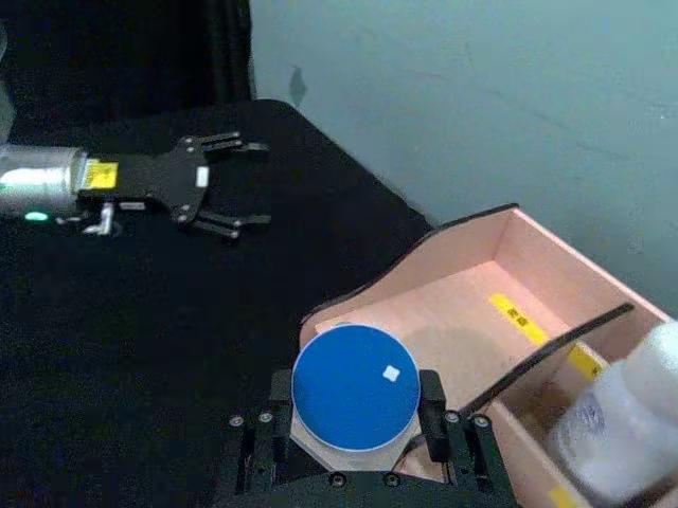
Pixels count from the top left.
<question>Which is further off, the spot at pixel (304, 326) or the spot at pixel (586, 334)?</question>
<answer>the spot at pixel (304, 326)</answer>
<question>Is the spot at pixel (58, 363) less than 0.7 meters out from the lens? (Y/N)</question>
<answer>Y</answer>
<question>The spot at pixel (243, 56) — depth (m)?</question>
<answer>around 0.892 meters</answer>
